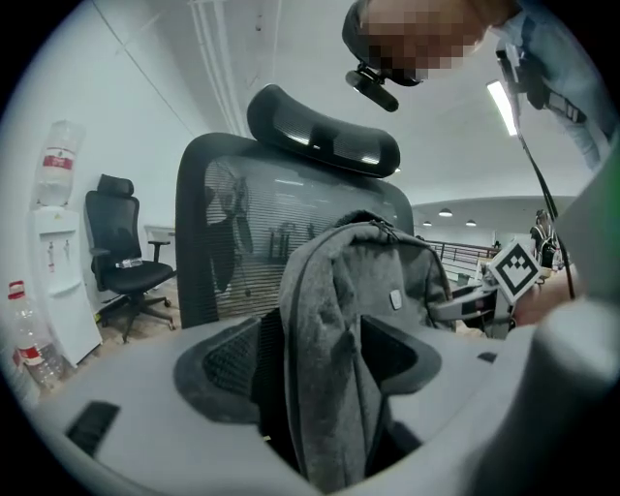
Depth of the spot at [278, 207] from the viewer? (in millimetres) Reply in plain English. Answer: Depth: 220 mm.
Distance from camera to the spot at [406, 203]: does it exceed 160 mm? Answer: Yes.
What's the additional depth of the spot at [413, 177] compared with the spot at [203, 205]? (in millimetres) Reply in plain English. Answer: 3699 mm, approximately.
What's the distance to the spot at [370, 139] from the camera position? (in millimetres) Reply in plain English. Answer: 303 mm from the camera.
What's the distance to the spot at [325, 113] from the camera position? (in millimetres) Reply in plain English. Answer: Roughly 2626 mm from the viewpoint.
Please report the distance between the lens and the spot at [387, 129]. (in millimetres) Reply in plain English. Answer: Roughly 2743 mm from the viewpoint.
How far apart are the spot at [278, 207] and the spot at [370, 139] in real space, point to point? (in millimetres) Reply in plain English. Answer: About 301 mm, straight-line.
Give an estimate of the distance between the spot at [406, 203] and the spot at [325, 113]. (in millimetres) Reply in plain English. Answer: About 3697 mm, straight-line.
